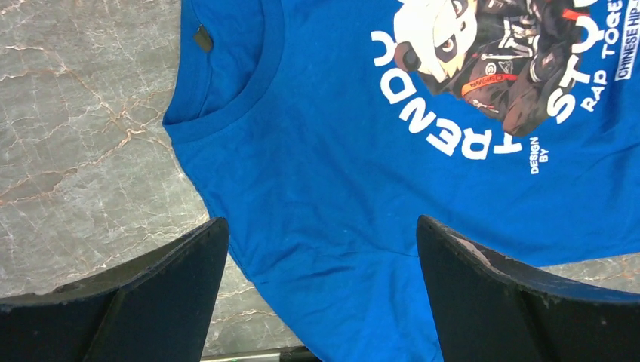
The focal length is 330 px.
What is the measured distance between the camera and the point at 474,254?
0.313ft

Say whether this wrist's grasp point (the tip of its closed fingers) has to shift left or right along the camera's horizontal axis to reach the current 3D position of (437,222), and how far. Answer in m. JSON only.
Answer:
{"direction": "right", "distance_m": 0.046}

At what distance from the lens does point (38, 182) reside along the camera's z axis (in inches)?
10.59

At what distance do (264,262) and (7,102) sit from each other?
0.24m

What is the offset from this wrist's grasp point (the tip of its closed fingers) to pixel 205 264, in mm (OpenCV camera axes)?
(-42, 11, -31)

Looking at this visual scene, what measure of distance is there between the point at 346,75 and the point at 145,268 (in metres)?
0.23

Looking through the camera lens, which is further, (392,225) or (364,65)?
(392,225)

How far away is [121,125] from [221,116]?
0.08m

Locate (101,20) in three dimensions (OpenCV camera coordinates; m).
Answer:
(-0.175, -0.126, 0.252)

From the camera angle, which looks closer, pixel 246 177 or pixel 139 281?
pixel 139 281

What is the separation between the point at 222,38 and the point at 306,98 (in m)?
0.08

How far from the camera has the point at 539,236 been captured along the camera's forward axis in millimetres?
333

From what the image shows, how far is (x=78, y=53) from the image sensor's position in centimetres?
25.5

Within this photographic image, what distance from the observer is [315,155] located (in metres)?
0.29

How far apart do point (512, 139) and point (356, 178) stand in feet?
0.51

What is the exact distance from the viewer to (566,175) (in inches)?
12.72

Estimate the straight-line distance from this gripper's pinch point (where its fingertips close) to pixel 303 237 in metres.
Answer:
0.16

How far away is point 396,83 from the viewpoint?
0.938 feet

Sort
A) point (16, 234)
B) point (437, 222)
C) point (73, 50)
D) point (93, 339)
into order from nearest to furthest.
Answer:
point (93, 339)
point (437, 222)
point (73, 50)
point (16, 234)

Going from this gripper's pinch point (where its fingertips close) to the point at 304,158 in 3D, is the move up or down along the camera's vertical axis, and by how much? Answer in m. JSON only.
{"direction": "up", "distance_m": 0.039}

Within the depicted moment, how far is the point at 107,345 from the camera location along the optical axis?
0.216ft

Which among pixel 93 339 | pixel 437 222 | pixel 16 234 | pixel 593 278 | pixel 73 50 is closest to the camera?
pixel 93 339

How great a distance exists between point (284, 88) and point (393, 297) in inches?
8.87

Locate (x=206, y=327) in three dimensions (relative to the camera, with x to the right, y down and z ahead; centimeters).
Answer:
(-4.4, 5.4, 12.0)

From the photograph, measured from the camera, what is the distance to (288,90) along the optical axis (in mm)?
275

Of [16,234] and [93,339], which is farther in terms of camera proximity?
[16,234]

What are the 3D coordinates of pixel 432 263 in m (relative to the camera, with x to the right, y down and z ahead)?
(0.041, 0.031, 0.125)
